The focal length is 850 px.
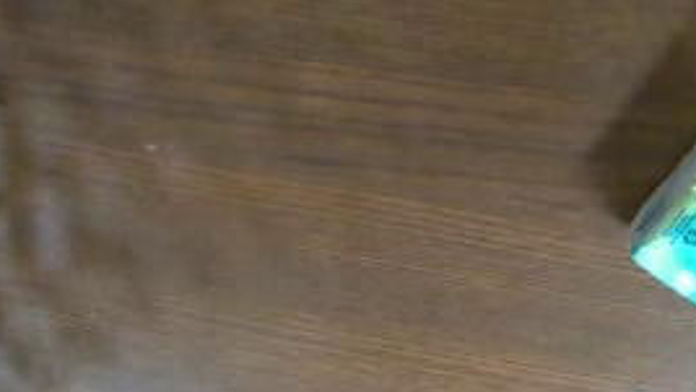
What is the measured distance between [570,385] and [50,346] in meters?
0.18

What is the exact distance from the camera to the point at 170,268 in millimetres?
293

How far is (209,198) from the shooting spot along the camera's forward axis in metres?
0.28

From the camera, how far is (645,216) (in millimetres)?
247

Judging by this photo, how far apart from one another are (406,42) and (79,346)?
0.512 ft

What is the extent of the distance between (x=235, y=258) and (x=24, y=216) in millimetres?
73

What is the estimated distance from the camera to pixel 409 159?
267 mm

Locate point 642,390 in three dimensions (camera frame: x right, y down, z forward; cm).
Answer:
(9.8, 6.5, 26.9)

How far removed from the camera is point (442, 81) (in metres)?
0.26

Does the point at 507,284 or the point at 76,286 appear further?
the point at 76,286

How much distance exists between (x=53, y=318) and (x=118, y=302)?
25 mm

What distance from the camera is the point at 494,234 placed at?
26.7cm

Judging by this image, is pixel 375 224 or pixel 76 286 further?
pixel 76 286

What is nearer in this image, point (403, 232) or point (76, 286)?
point (403, 232)

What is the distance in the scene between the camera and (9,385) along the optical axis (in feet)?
1.04

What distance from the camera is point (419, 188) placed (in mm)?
269

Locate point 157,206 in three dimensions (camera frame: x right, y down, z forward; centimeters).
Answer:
(-6.1, 0.3, 28.9)

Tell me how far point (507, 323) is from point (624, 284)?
40 millimetres

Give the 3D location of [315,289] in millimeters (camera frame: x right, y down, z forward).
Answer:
(-10, 31, 284)

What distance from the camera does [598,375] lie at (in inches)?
10.67

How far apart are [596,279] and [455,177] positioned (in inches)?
2.20
